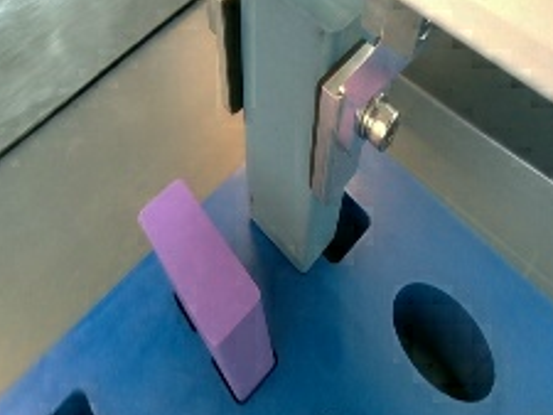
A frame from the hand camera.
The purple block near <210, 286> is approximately 0.9 inches in width.
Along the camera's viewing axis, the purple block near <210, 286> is 5.2 inches out.
